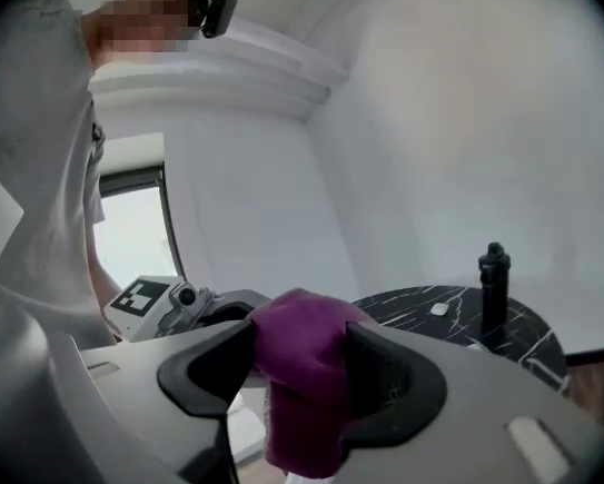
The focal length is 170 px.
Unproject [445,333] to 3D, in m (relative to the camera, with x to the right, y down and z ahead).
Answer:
(0.405, 0.257, 0.352)

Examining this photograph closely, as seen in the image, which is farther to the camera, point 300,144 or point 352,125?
point 300,144

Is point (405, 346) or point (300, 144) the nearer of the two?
point (405, 346)

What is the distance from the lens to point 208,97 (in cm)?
68.7

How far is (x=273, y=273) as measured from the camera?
0.88 meters

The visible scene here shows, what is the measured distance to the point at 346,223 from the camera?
1.21 metres

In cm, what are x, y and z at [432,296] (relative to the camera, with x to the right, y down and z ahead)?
(52.1, 21.8, 55.6)

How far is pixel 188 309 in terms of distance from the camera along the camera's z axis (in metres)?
0.14

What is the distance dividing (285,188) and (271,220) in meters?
0.25

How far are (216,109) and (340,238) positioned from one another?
1222mm

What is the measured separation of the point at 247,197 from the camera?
2.845 feet

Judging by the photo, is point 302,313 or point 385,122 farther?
point 385,122

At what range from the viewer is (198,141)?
0.73 metres

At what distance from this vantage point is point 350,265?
1276 millimetres

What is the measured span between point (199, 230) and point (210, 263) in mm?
158

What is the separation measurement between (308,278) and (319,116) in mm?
1199

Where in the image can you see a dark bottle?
(494, 276)

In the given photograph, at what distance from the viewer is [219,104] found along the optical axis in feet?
2.51
